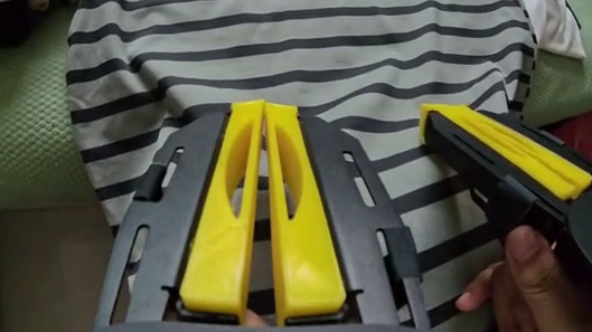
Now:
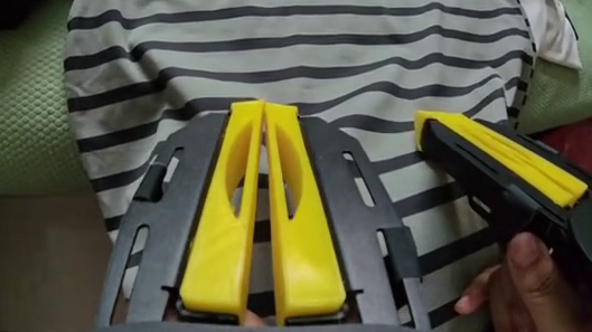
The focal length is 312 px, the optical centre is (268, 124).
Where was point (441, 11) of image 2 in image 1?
[437, 9]
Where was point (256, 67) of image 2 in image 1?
[252, 73]
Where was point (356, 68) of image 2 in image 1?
[351, 70]
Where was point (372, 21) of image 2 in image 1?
[367, 22]
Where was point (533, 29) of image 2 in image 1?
[532, 20]
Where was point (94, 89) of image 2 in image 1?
[96, 101]
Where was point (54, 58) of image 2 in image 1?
[56, 73]
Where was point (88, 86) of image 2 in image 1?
[90, 98]
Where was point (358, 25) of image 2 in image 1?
[353, 26]
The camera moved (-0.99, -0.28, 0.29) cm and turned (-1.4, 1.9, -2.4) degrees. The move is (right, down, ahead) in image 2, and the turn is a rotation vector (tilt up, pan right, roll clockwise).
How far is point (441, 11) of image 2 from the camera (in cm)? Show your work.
Match in image 1: (437, 9)
Lens distortion: too large to triangulate
Depth by eye ≈ 30.8 cm
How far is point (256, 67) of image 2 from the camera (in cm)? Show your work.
Match in image 1: (252, 73)
Lens distortion: small
Corrected for the turn = (252, 73) rotated by (1.4, -1.9, 2.4) degrees = (244, 64)
Parallax in x = 244 − 256 = -12 px
Pixels from centre = 244 − 268 = -24 px
Depth = (focal length × move right − pixels from centre × move ahead) / parallax = (312 × (-0.99) − (-24) × 0.29) / (-12) = (-308.88 − (-6.96)) / (-12) = -301.92 / (-12) = 25.2 cm
